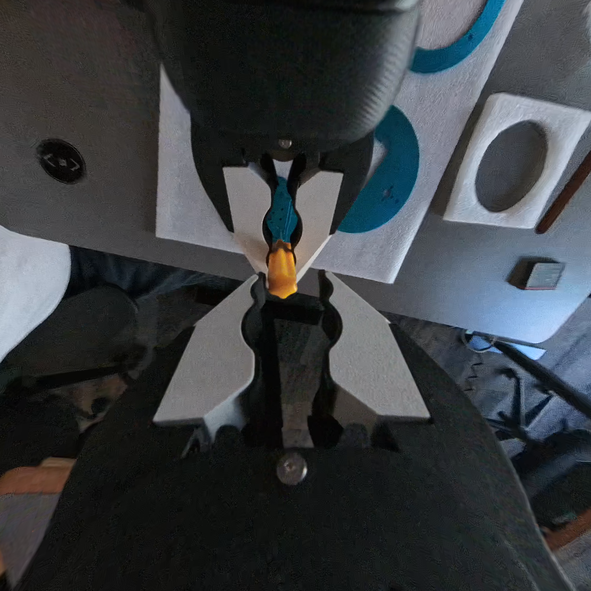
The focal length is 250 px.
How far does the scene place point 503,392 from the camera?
1671mm

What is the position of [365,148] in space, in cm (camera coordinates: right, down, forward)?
(3.6, -7.5, 12.6)

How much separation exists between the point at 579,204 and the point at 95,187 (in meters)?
0.55

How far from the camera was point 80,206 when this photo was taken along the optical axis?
0.23 metres

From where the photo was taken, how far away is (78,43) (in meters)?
0.19

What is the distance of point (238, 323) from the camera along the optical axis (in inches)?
3.72

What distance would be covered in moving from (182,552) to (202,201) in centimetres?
25.6

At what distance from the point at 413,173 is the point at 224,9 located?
0.28m

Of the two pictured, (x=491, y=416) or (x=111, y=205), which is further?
(x=491, y=416)

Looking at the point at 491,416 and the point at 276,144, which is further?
the point at 491,416

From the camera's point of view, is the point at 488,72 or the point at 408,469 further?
the point at 488,72

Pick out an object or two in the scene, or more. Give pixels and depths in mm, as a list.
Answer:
- oval cutout [511, 163]: 275 mm

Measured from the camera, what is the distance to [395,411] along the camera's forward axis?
2.54 inches

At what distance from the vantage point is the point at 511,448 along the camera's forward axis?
2044mm

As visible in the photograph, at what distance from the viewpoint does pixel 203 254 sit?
27.2 cm

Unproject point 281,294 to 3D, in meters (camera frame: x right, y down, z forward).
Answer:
(-0.008, 0.000, 0.138)

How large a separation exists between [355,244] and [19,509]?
53.7cm

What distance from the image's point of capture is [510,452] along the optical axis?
2.06m
